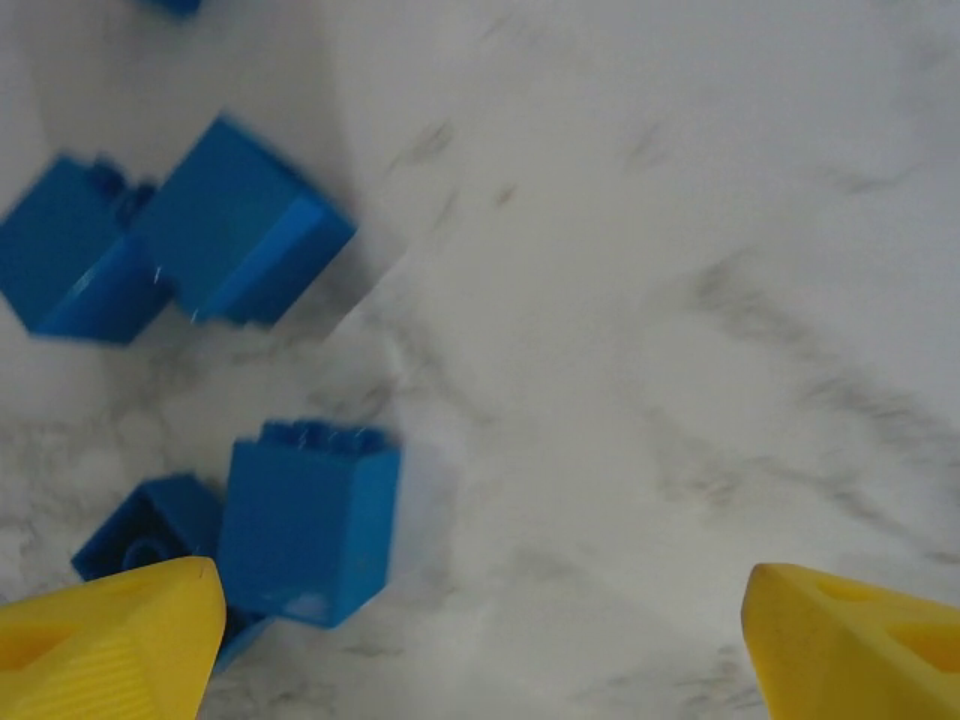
The straight-line distance between the gripper tips and the upright blue lego near (312, 519) is 5.4 cm.
